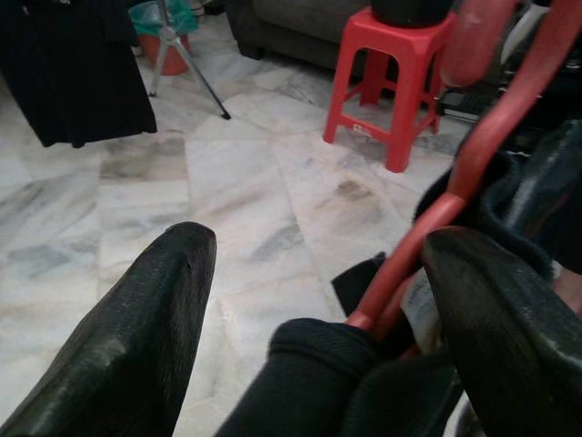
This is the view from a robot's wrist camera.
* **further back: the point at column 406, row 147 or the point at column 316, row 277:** The point at column 406, row 147.
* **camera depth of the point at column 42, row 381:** 5.4 centimeters.
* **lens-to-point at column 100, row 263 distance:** 103.0 centimeters.
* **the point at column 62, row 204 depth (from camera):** 117.5 centimeters.
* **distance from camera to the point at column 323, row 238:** 107.5 centimeters.
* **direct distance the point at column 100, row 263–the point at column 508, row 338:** 113.8 centimeters.
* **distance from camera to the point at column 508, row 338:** 6.3 centimeters.
